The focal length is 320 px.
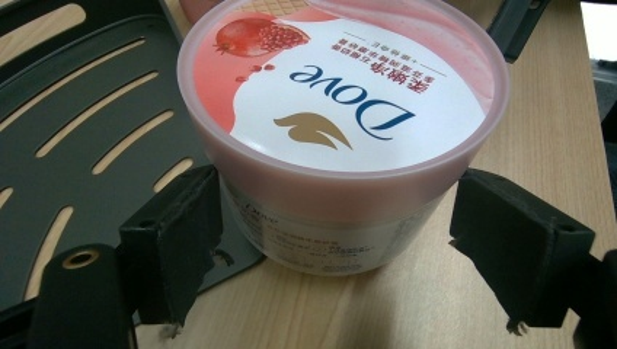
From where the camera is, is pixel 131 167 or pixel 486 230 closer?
pixel 486 230

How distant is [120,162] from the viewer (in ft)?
0.585

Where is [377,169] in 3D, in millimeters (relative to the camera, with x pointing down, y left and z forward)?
(-1, -14, 63)

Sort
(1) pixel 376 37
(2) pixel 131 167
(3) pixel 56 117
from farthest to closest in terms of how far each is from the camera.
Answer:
(3) pixel 56 117 → (2) pixel 131 167 → (1) pixel 376 37

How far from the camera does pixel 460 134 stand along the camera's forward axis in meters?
0.067

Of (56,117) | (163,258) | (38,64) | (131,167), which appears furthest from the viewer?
(38,64)

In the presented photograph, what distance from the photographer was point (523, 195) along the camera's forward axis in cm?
7.3

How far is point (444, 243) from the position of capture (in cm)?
14.9

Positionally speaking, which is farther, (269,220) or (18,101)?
(18,101)

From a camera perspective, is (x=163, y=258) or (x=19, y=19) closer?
(x=163, y=258)

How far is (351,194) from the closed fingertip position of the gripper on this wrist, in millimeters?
49

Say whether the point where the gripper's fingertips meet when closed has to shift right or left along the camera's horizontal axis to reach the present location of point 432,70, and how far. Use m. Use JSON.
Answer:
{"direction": "right", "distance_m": 0.021}

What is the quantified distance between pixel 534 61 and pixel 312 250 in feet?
0.703

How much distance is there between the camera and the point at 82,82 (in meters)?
0.213

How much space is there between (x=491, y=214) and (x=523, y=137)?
0.132 metres

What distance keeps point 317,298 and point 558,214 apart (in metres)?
0.099

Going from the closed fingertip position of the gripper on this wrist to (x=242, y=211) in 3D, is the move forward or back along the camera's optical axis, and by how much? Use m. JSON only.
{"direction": "back", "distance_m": 0.020}

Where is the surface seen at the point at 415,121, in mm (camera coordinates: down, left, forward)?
(-12, -23, 69)

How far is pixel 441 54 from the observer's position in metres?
0.081

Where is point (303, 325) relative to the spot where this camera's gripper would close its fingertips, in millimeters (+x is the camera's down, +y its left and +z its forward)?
(56, 12, 21)

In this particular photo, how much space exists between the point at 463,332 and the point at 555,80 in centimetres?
17.2

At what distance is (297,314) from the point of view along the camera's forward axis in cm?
13.6

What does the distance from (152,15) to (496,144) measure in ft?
0.856

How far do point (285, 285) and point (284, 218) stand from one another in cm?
7.5

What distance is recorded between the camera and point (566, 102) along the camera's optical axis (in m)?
0.191

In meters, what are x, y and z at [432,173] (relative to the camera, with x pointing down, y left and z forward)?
(0.000, -0.026, 0.065)

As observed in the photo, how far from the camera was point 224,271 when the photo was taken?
0.144 m
